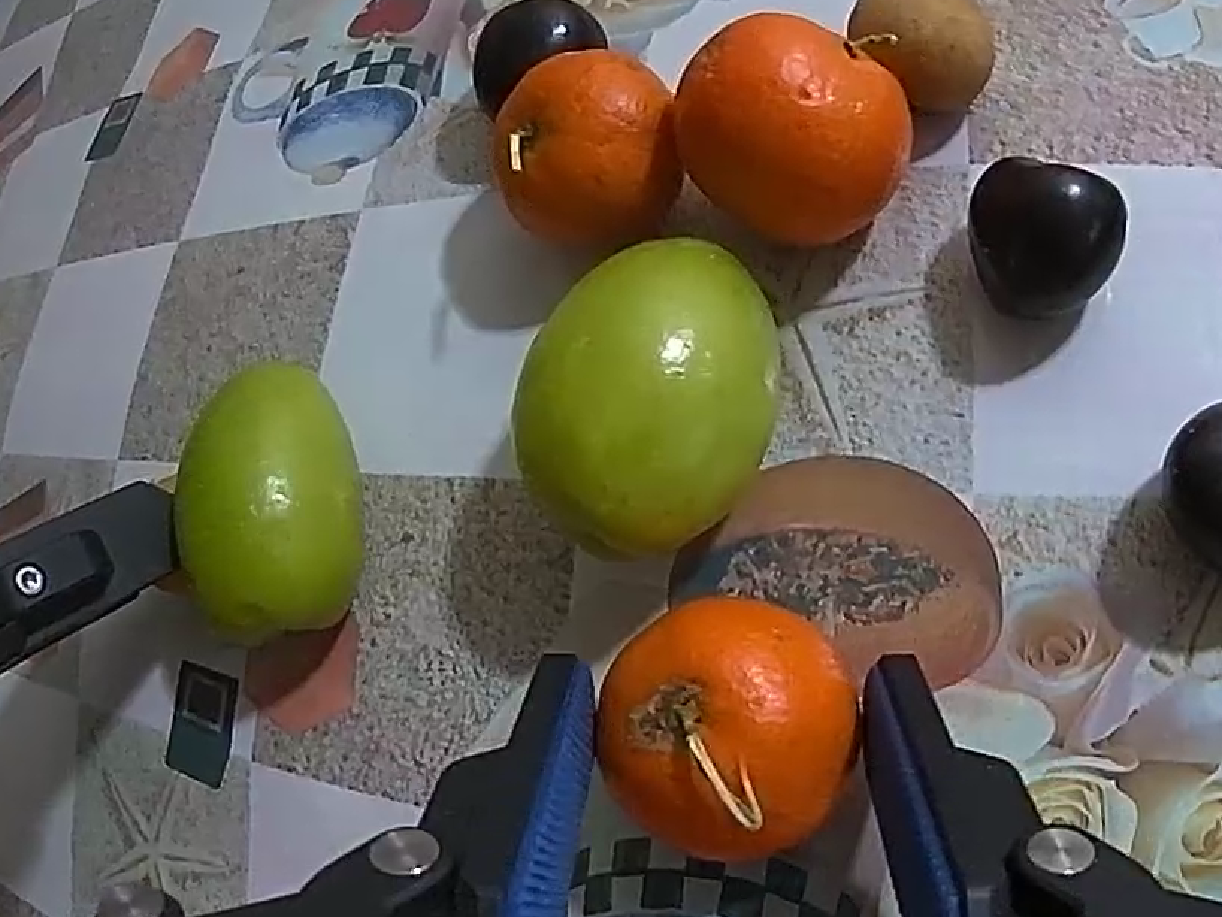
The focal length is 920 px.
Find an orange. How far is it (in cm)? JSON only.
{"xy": [794, 130], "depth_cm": 13.1}
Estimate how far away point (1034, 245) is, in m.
0.131
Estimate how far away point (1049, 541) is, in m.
0.136
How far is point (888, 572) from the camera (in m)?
0.141
